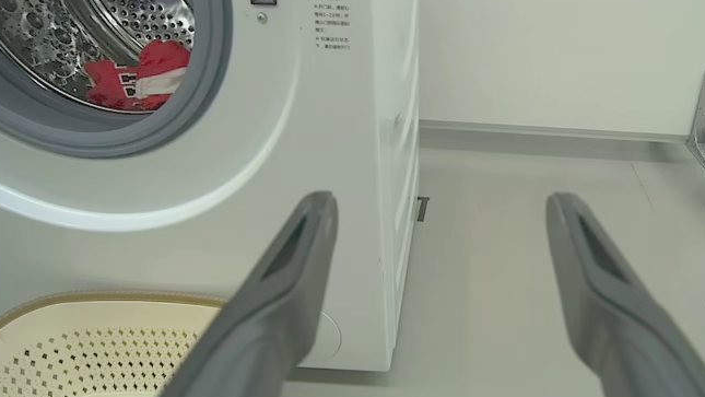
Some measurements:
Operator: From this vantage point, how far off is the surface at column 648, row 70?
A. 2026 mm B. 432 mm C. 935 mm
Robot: C. 935 mm
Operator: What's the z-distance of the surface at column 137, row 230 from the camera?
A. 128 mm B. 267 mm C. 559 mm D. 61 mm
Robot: C. 559 mm
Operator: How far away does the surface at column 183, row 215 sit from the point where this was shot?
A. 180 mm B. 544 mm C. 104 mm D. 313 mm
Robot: B. 544 mm
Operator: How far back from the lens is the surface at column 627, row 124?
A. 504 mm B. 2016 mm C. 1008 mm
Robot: C. 1008 mm
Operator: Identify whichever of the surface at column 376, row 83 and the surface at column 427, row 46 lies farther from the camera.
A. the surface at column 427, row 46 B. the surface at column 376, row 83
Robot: A. the surface at column 427, row 46
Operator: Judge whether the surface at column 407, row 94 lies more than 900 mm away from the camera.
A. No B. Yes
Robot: A. No
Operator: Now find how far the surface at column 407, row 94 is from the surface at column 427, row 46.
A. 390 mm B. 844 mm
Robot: A. 390 mm
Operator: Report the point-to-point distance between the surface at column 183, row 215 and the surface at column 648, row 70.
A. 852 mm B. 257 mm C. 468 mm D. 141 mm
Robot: A. 852 mm
